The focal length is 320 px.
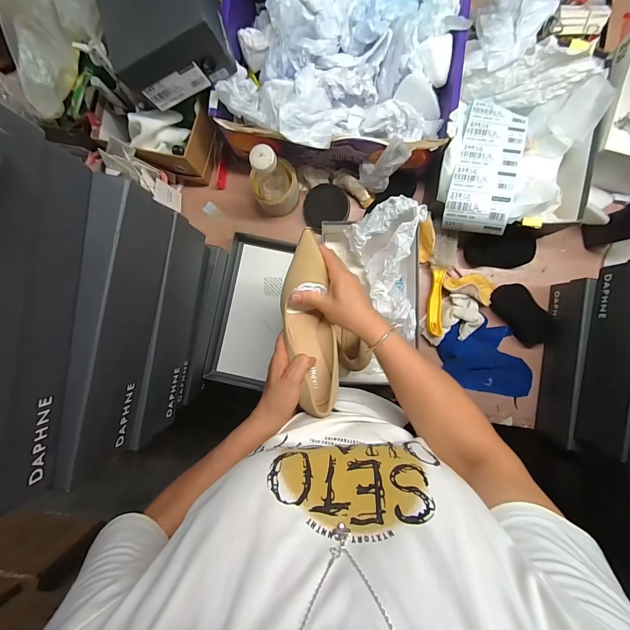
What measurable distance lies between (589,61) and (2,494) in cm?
90.3

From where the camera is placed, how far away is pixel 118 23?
18.52 inches

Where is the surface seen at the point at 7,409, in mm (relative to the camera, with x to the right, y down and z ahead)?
(-230, 70, 237)

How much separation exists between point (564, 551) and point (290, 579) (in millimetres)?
200

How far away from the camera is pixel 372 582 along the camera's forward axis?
0.653ft

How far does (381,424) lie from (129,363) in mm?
303

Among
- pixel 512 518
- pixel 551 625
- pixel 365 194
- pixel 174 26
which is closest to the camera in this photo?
pixel 551 625

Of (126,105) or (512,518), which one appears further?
(126,105)

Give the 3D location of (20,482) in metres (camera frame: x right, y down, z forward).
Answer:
(-0.238, 0.135, 0.256)

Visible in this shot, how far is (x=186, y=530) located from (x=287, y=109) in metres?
0.535

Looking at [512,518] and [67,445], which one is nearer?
[512,518]

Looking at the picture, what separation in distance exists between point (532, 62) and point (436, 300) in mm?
433

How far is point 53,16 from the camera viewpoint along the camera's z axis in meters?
0.516

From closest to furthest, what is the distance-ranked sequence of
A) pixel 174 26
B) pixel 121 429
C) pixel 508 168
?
pixel 121 429
pixel 174 26
pixel 508 168

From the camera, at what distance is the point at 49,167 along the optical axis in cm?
24.8

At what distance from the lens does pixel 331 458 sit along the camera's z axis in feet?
0.943

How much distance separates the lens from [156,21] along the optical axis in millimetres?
444

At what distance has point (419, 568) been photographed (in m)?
0.205

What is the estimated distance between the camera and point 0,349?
0.225 m

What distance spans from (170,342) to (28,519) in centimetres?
143.0

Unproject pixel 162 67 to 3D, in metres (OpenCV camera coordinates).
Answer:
(-0.228, -0.369, 0.473)

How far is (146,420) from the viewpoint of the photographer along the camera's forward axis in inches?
15.68

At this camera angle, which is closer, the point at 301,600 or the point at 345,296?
the point at 301,600
